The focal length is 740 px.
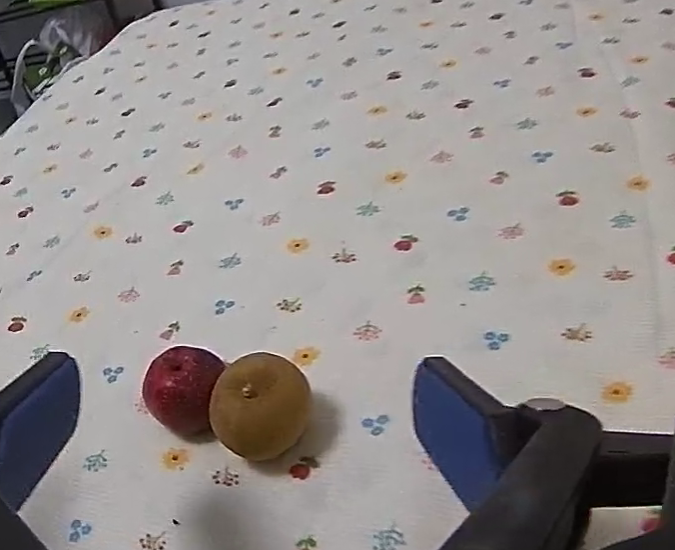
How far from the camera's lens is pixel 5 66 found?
6.656 ft

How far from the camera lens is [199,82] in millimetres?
383

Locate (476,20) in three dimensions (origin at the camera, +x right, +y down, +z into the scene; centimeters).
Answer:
(7.4, -12.8, 36.4)

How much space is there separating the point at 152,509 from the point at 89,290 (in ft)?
0.35

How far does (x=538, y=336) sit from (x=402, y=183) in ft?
0.30

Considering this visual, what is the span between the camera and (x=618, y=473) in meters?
0.09

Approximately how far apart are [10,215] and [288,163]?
0.436 feet

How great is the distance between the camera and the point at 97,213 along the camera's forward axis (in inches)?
11.98

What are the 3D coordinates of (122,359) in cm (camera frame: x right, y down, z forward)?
(-6.9, 2.8, 23.4)

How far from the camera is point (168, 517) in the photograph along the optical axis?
0.18 meters

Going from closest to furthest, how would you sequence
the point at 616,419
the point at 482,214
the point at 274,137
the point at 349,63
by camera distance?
the point at 616,419
the point at 482,214
the point at 274,137
the point at 349,63

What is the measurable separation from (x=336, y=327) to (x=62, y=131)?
22.9 cm

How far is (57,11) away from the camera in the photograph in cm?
167.2

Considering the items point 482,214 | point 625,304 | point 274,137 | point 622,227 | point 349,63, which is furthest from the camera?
point 349,63

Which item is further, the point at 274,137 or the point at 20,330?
the point at 274,137

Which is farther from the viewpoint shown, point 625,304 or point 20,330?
point 20,330

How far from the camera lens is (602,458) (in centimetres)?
9.1

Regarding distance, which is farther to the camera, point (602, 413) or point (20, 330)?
point (20, 330)

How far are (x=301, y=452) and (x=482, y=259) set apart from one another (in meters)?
0.08

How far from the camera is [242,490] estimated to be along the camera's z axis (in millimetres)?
188

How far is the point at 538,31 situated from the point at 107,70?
25.6 centimetres

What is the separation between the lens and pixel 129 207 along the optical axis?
30.2cm

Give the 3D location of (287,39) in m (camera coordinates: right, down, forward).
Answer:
(-0.027, -0.130, 0.400)
